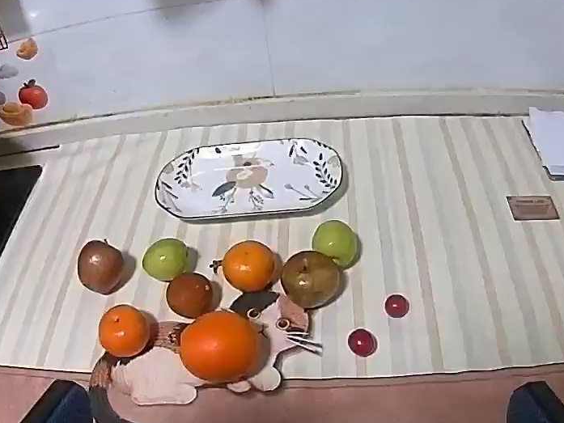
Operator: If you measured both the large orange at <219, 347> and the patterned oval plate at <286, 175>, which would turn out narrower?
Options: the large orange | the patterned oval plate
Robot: the large orange
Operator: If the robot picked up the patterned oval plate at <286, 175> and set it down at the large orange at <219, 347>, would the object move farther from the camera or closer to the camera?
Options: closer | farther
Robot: closer
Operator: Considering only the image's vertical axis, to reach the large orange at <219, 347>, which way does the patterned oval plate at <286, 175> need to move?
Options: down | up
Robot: down
